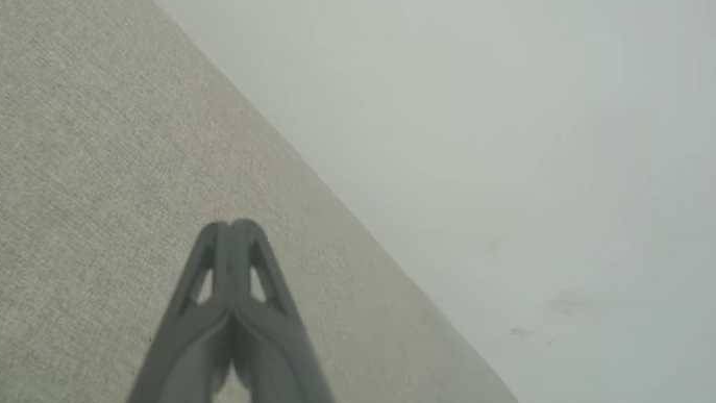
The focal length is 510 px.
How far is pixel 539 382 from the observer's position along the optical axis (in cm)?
103.0

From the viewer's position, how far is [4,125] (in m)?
0.188

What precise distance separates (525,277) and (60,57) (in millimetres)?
771

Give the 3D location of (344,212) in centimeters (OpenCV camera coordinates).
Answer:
(-1.3, 1.0, 47.7)

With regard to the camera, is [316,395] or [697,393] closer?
[316,395]

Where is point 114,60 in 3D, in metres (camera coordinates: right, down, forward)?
(-0.143, -0.084, 0.281)

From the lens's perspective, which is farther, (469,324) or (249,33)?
(469,324)

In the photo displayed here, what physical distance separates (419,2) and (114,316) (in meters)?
0.508

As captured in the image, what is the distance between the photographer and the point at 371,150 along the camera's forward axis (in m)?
0.703

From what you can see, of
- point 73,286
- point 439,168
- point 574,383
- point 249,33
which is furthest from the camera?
point 574,383

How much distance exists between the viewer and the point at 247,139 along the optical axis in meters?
0.384

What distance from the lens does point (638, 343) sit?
96.7 centimetres

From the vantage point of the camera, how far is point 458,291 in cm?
87.6

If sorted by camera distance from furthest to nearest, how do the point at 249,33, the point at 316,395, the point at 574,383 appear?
the point at 574,383 > the point at 249,33 > the point at 316,395

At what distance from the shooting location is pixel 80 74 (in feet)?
0.809

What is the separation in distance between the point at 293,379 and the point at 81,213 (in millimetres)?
175

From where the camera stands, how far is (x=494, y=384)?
1.995ft

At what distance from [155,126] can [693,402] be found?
115.6 centimetres

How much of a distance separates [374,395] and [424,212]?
44.9cm

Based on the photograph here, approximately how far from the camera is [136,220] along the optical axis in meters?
0.231

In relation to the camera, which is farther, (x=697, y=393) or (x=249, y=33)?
(x=697, y=393)

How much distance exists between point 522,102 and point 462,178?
12.5 centimetres

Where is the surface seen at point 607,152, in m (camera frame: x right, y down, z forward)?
(0.316, -0.064, 0.734)
